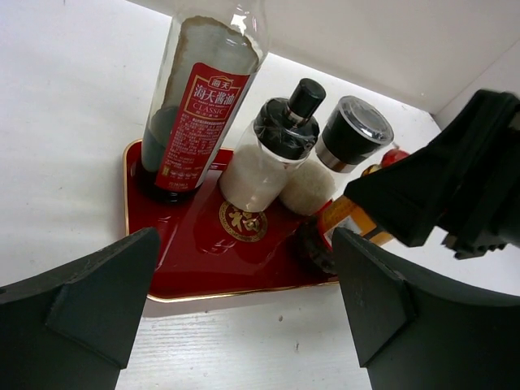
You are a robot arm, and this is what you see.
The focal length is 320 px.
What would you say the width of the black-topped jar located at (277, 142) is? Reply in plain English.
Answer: The breadth of the black-topped jar located at (277, 142) is about 0.057m.
